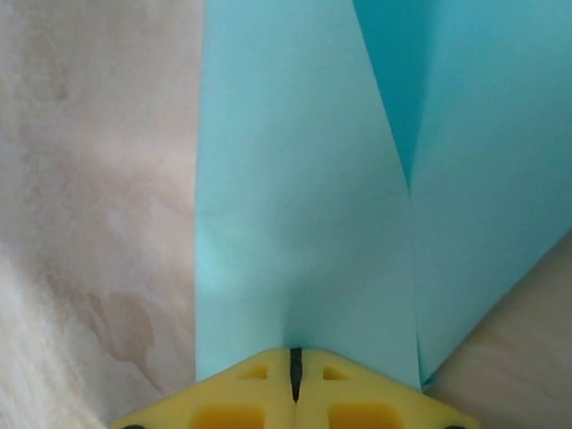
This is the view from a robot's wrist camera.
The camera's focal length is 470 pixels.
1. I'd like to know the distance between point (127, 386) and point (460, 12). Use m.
0.146
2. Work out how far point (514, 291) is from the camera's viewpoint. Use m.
0.065
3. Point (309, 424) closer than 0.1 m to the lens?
yes
